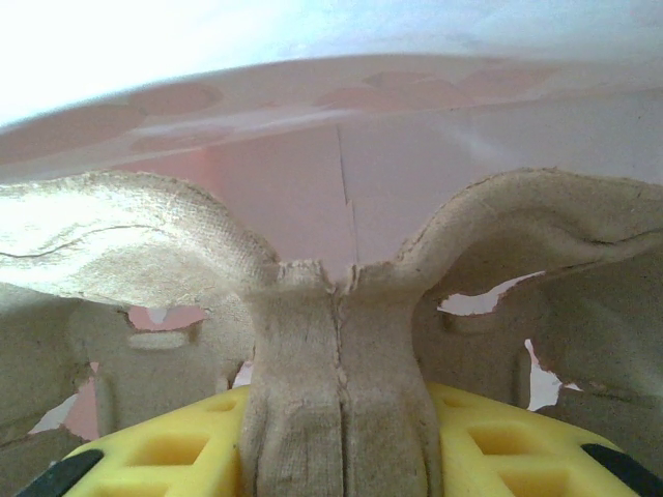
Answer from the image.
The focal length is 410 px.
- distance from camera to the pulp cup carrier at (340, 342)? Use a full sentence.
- The estimated depth of the pulp cup carrier at (340, 342) from the camera is 7.0 centimeters.
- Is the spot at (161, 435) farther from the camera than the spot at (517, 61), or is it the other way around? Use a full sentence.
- In terms of distance to the camera, between the spot at (161, 435) and the spot at (517, 61) the larger belongs to the spot at (517, 61).
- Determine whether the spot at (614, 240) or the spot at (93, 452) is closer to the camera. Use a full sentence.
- Between the spot at (93, 452) and the spot at (614, 240), the nearer to the camera turns out to be the spot at (93, 452).
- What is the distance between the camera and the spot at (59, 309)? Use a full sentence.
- The estimated depth of the spot at (59, 309) from the camera is 10.7 centimeters.
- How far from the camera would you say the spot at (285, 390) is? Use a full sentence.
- The spot at (285, 390) lies at roughly 6.6 centimeters from the camera.
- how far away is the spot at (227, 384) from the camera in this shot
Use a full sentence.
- The spot at (227, 384) sits 10.7 centimeters from the camera.
